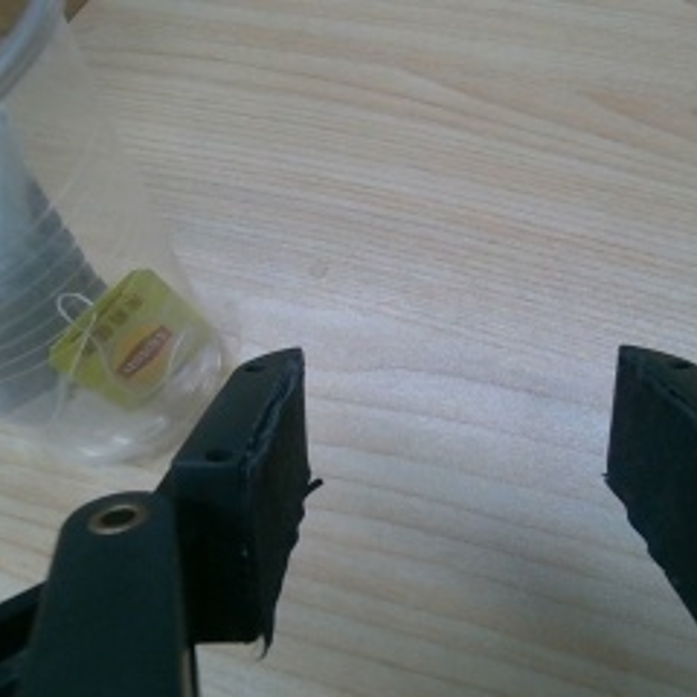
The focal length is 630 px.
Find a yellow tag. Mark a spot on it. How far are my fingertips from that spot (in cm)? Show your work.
Where the fingertips would meet: at (455, 385), depth: about 11.2 cm
Yellow tag: at (135, 338), depth: about 14.0 cm
Ahead = object depth - fingertip depth = 14.0 - 11.2 = 2.8 cm
Right of the fingertips: about -6.9 cm
Down from the fingertips: about -0.9 cm
Total distance = sqrt(ahead^2 + right^2 + down^2) = sqrt(2.8^2 + (-6.9)^2 + (-0.9)^2) = 7.5 cm
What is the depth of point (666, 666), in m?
0.120
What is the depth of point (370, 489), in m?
0.142
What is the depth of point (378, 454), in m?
0.146
